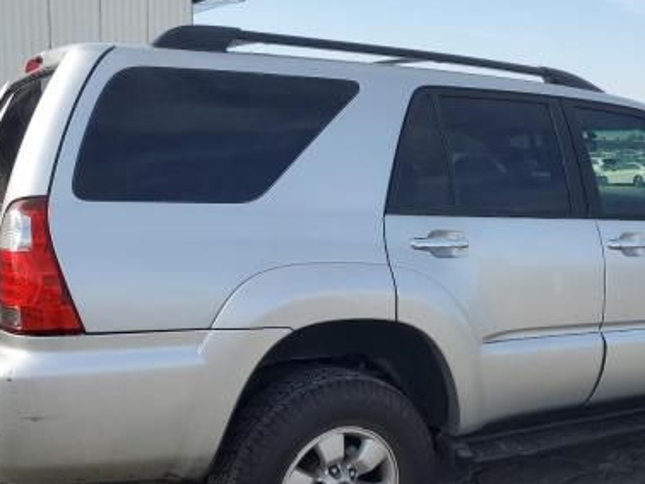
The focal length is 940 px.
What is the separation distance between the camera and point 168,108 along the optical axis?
3.15 meters

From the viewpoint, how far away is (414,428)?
10.9 feet

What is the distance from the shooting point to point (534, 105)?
3.95 meters

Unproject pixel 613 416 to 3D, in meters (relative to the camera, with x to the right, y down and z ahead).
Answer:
(1.25, 0.75, 3.96)

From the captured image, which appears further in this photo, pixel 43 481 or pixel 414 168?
pixel 414 168

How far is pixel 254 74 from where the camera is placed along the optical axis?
3.34 meters

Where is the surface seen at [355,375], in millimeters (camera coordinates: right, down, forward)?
(114, 466, 3284)

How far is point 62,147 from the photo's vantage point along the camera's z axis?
2977 millimetres

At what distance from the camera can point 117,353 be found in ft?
9.51

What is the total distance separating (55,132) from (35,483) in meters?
1.08

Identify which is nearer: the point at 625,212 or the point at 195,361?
the point at 195,361

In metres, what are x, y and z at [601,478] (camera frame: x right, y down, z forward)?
(1.36, 1.15, 4.48)

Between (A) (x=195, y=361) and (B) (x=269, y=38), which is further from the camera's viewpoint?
(B) (x=269, y=38)

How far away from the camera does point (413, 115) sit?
3.58m

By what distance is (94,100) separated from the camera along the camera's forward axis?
10.0 feet

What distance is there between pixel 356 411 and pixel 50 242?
1.13 metres

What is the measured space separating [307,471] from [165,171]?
1109mm

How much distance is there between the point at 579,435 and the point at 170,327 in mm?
1820

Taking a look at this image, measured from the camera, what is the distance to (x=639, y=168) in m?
4.23

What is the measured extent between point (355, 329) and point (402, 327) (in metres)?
0.17

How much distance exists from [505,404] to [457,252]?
0.67 m
